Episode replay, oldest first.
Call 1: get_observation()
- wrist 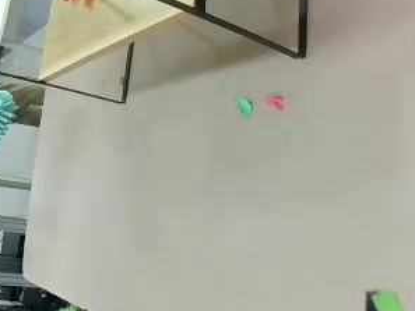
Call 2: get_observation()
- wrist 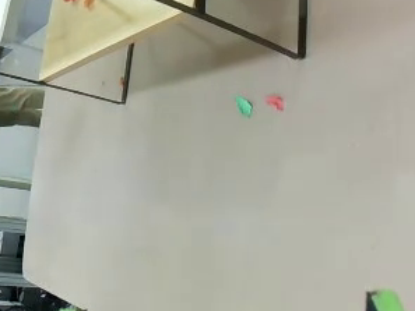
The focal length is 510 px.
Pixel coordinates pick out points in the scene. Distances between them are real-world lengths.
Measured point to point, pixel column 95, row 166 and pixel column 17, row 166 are 3.20m apart.
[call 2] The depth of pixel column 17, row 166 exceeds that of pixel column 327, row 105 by 3.30m.
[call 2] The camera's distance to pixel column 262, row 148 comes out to 0.59m.
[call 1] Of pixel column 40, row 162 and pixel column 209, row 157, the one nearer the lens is pixel column 209, row 157.
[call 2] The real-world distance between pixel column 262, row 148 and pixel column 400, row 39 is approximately 0.21m.
